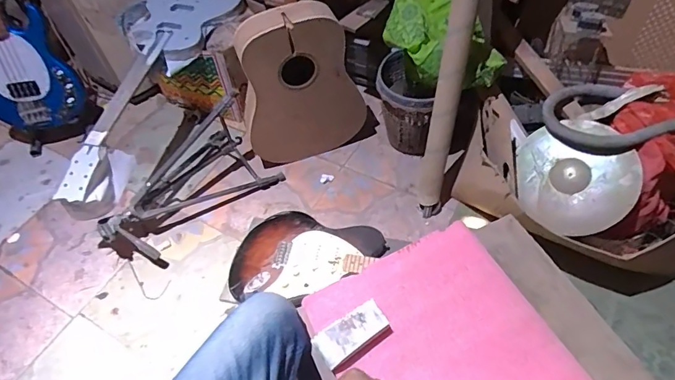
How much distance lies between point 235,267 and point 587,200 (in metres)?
0.94

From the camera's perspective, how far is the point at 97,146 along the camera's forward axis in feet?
3.75

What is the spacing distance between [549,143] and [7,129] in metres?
1.83

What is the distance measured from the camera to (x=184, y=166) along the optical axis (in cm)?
138.3

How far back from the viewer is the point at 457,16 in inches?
39.62

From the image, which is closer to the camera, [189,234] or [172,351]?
[172,351]

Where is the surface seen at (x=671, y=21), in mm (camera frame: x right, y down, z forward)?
(961, -485, 1233)

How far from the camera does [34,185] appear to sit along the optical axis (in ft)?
4.73

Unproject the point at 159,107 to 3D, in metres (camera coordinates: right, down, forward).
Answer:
(-0.690, -0.320, 1.663)

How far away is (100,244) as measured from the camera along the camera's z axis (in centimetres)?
129.4

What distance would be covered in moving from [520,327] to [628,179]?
0.56 meters

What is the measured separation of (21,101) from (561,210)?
67.35 inches

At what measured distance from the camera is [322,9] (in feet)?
3.62

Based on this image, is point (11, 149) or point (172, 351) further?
point (11, 149)

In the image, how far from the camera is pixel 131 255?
4.212 feet

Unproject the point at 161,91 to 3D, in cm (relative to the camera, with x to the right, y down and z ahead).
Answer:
(-67.7, -37.7, 165.0)

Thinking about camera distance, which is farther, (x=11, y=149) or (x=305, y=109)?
(x=11, y=149)

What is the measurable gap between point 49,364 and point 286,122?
918 millimetres

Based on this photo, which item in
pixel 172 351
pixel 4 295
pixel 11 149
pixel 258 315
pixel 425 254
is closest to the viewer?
pixel 258 315

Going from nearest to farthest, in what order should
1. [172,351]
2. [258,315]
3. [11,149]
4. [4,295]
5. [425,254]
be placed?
[258,315] < [425,254] < [172,351] < [4,295] < [11,149]

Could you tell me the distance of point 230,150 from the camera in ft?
4.58

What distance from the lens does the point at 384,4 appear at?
139.9 cm

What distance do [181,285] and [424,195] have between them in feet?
2.49
